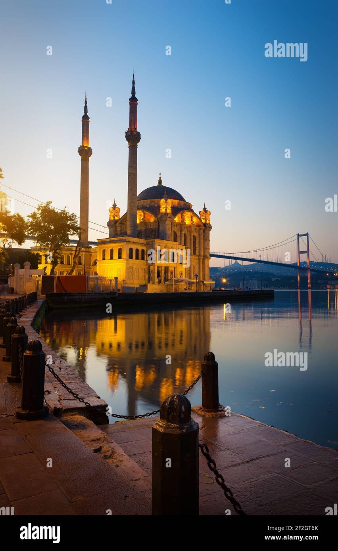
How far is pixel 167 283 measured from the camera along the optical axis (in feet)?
187

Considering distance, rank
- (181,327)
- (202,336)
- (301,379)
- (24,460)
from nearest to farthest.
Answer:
(24,460) < (301,379) < (202,336) < (181,327)

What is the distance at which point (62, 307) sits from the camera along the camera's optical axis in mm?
34219

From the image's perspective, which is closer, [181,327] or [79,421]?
[79,421]

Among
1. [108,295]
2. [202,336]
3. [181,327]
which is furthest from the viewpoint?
[108,295]

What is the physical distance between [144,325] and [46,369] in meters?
14.2

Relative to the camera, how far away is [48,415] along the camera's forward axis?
4.80 meters

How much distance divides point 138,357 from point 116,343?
9.94 ft

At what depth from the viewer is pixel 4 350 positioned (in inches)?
371

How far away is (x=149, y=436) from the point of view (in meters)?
4.90

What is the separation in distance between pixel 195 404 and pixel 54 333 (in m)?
12.2

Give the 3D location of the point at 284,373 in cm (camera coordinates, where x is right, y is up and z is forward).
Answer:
(354, -300, 1113)

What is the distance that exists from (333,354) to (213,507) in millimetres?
13036

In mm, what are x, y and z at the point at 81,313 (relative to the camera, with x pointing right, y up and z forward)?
(-7637, -3293, 31500)

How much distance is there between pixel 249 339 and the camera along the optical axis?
18.5 metres

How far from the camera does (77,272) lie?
206 feet

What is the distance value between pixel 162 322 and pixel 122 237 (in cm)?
3142

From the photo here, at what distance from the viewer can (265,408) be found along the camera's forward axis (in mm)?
7574

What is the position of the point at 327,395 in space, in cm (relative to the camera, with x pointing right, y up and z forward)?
(379, -288, 867)

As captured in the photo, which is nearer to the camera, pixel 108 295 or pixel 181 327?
pixel 181 327

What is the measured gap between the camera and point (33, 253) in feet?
219

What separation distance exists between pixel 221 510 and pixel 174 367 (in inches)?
312

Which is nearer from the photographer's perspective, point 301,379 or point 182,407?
point 182,407
